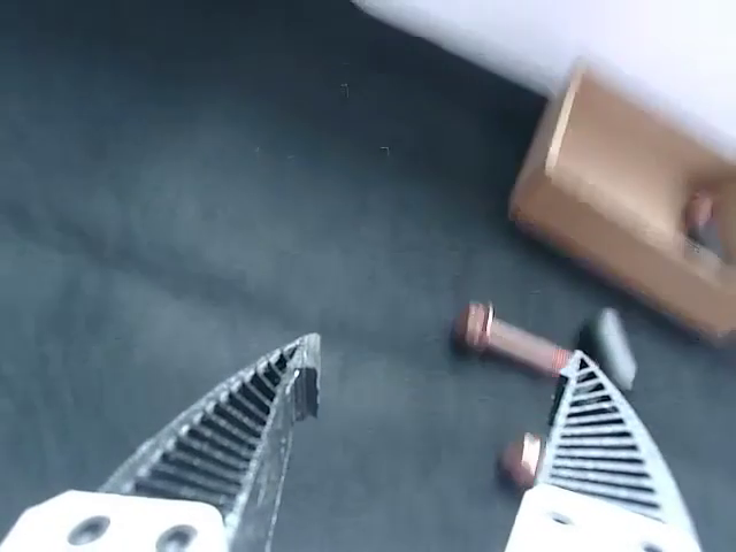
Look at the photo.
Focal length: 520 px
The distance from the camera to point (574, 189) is 284 millimetres.
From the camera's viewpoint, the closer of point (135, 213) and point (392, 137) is point (135, 213).
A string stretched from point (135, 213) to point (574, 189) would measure 221 millimetres.
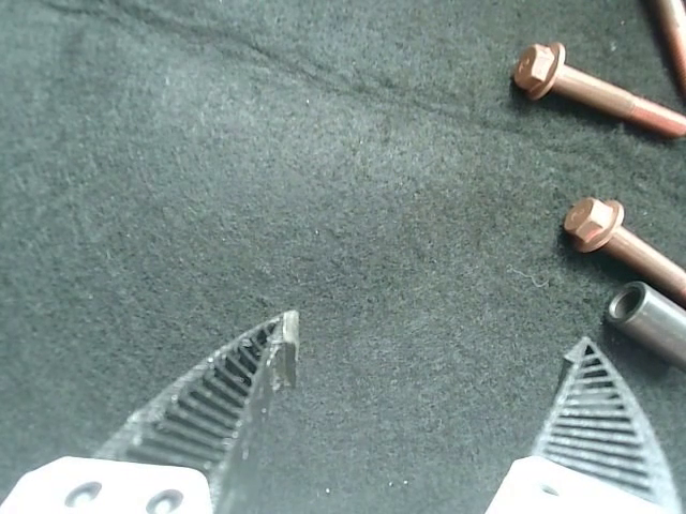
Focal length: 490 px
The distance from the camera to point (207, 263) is 143 millimetres.
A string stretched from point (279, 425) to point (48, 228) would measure 86 millimetres.
